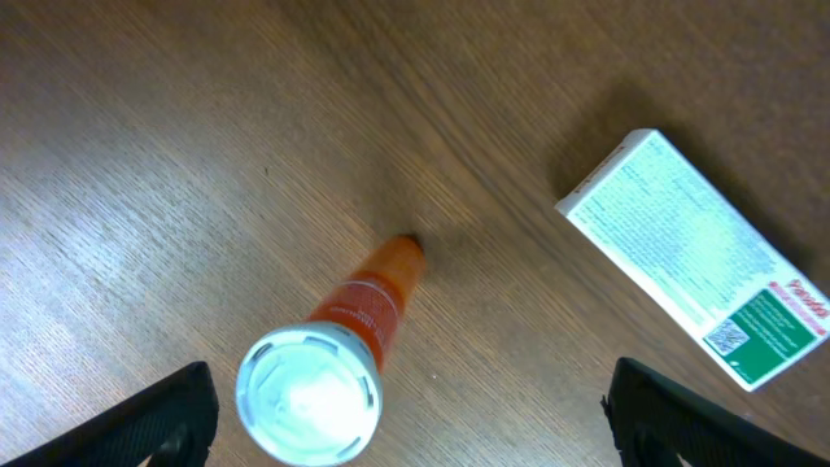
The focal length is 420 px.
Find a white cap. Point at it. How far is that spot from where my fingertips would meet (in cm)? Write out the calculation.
Where the fingertips would meet: pixel (412, 384), depth ≈ 9.5 cm
White cap: pixel (309, 391), depth ≈ 9.5 cm
Forward = object depth - fingertip depth = 9.5 - 9.5 = 0.0 cm
Right of the fingertips ≈ -2.3 cm
Down from the fingertips ≈ 0.1 cm
Distance = √(forward² + right² + down²) = √(0.0² + (-2.3)² + 0.1²) = 2.3 cm
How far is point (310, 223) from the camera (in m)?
0.233
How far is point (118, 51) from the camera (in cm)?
23.2
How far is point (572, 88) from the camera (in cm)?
20.4
